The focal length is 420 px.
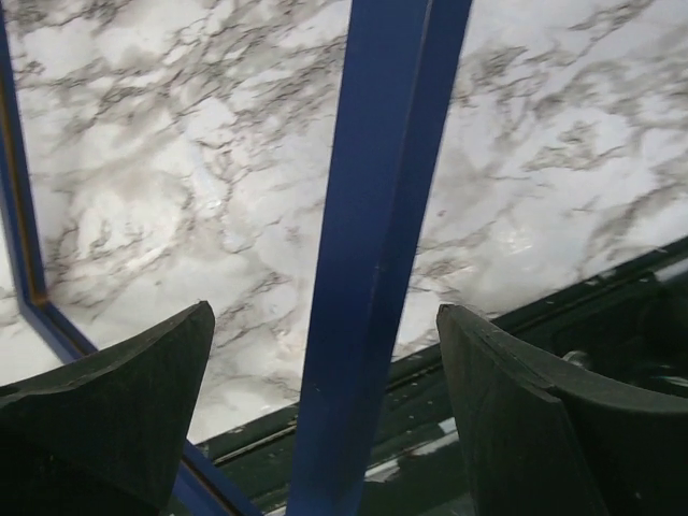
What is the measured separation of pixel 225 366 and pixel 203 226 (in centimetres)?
12.7

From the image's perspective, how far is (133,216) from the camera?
1.187ft

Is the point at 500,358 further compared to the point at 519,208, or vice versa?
the point at 519,208

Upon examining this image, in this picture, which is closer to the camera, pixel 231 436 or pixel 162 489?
pixel 162 489

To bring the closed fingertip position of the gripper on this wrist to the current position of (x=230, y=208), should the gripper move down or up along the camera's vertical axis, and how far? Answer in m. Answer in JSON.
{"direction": "up", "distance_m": 0.066}

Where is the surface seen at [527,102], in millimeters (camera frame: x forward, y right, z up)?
(358, 155, 138)

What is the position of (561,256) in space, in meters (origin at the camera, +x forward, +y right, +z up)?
(0.375, 0.193, 0.006)

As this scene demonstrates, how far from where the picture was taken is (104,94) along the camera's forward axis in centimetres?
34.9

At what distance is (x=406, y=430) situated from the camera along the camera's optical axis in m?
0.393

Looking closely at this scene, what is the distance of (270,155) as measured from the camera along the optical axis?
1.176 feet

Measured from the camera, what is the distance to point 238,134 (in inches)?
14.01

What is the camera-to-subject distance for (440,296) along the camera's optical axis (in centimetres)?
37.7

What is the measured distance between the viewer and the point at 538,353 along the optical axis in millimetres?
98

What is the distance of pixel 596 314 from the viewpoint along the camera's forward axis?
381 millimetres

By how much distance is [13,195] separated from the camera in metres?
0.347

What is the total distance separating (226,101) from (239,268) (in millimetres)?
141

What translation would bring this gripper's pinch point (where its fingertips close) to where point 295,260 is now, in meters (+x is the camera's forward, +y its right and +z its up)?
(0.221, -0.039, 0.021)

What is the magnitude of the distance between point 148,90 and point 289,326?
23.3 centimetres

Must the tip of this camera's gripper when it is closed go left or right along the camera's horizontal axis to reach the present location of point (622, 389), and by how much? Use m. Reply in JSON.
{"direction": "right", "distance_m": 0.057}

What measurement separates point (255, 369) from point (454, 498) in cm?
22.6

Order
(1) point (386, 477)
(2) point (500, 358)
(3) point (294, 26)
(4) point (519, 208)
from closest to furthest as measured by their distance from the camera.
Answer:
(2) point (500, 358) < (3) point (294, 26) < (4) point (519, 208) < (1) point (386, 477)

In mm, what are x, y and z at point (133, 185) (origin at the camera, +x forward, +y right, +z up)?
(359, -183, 67)

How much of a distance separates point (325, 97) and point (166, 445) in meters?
0.309

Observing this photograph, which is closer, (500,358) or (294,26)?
(500,358)

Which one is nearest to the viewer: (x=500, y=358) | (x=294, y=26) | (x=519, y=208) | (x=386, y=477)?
(x=500, y=358)

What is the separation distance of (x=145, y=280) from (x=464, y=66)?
0.331 m

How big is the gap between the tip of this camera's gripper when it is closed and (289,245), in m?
0.226
